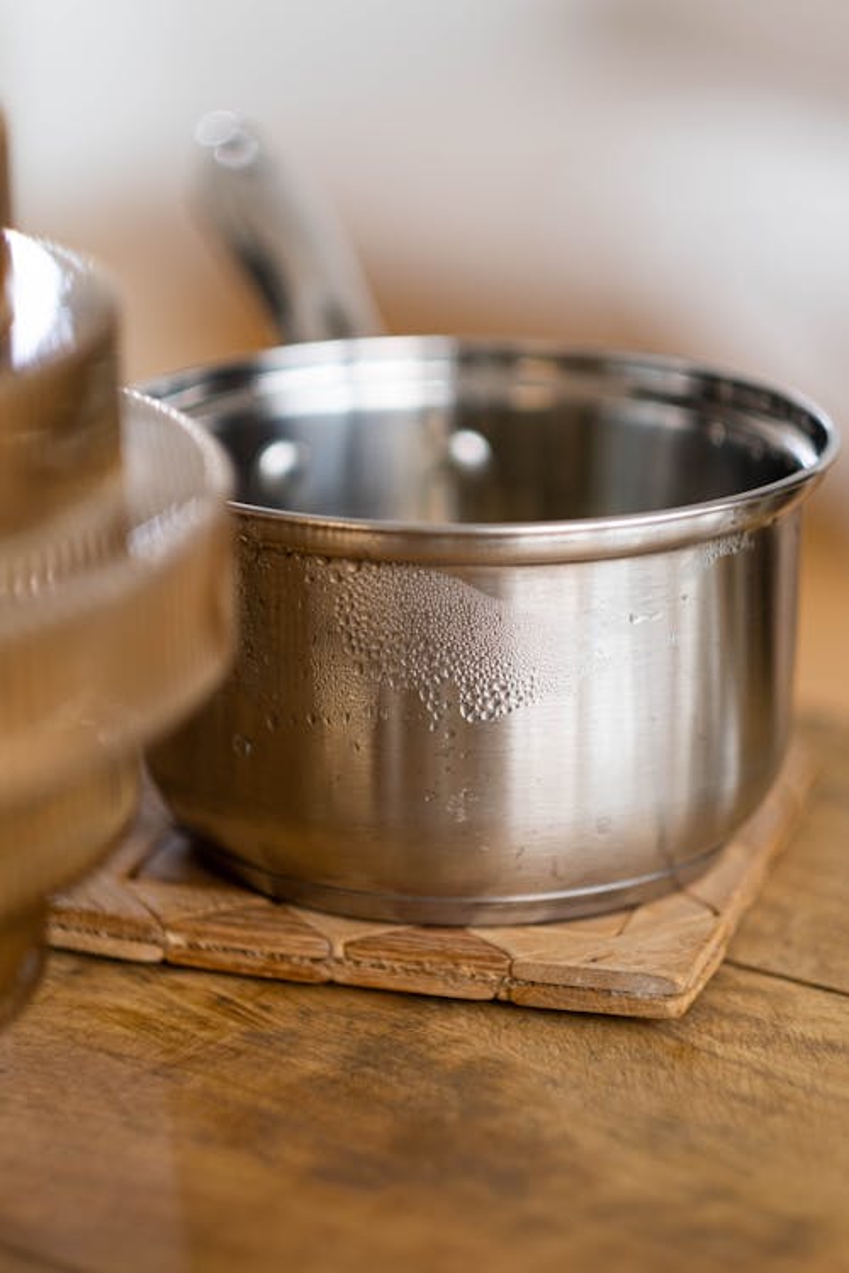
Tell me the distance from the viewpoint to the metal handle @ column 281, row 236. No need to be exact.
93 cm.
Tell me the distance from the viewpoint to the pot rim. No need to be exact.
60 cm.
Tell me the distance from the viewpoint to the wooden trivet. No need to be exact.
64 cm.
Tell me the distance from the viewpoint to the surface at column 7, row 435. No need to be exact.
48 cm.
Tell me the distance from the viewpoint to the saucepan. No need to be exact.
61 cm.
